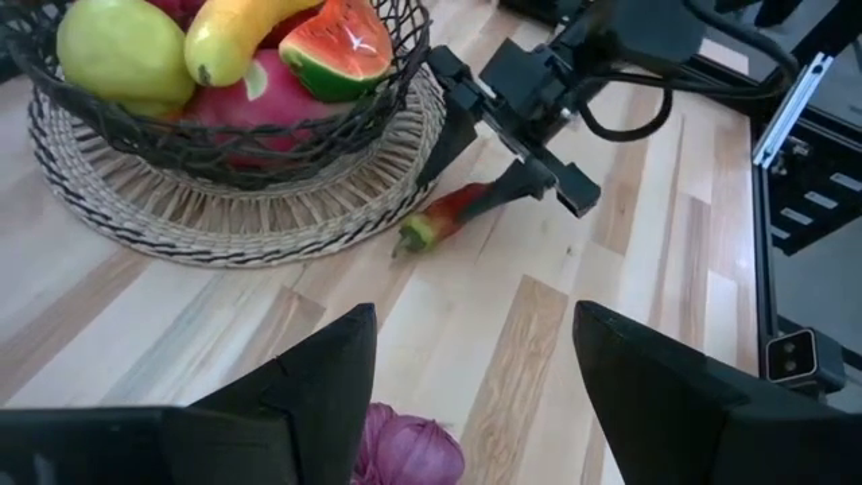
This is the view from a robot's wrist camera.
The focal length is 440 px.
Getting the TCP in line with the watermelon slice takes 83 mm left and 83 mm up.
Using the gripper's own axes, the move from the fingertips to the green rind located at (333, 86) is 85 mm left, 57 mm up and 242 mm forward.
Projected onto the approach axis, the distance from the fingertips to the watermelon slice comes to 251 mm.
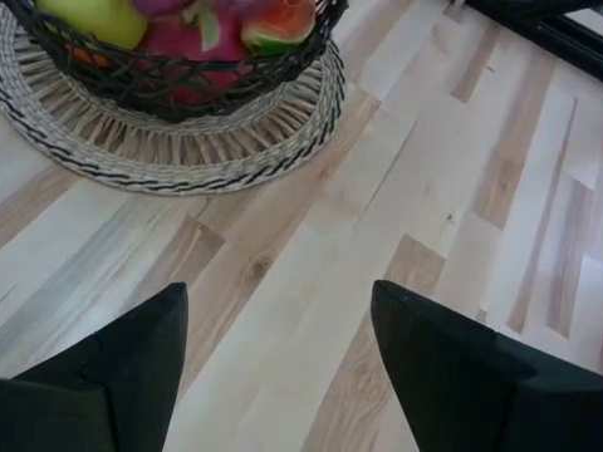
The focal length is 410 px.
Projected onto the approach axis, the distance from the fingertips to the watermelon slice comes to 214 mm.
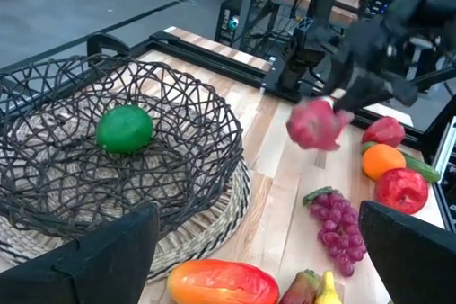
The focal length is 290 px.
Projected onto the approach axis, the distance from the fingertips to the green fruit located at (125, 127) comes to 306 mm.
